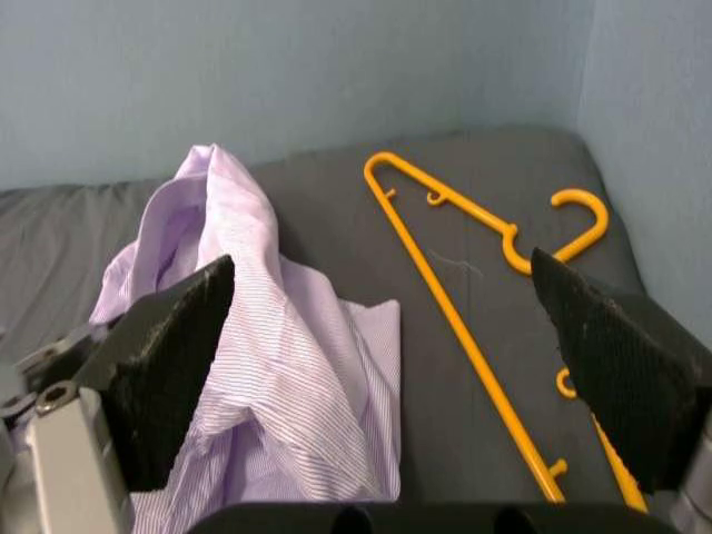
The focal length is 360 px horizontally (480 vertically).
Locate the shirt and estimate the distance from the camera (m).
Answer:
(300, 368), 0.231 m

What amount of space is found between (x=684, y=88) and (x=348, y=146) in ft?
1.398

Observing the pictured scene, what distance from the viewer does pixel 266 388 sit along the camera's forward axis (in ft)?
0.730

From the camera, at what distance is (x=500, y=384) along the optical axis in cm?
31.3

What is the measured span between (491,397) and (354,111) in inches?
15.98

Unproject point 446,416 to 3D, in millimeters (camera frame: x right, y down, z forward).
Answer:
(82, 94, 309)

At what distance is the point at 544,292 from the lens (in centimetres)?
11.6

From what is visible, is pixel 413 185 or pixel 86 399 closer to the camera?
pixel 86 399

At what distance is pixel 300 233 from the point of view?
1.631 feet

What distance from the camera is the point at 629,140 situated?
374mm

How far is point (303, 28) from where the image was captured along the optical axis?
0.527 meters

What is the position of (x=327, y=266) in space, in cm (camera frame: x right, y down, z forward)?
(-2.9, -0.3, 44.5)

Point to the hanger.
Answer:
[445,304]

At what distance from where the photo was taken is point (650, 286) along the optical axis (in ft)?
1.107

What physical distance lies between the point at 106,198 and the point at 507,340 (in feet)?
2.389

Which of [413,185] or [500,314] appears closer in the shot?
[500,314]

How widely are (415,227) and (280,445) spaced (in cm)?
28.6

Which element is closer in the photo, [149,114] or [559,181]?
[559,181]

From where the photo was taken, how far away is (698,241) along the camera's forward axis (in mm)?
276
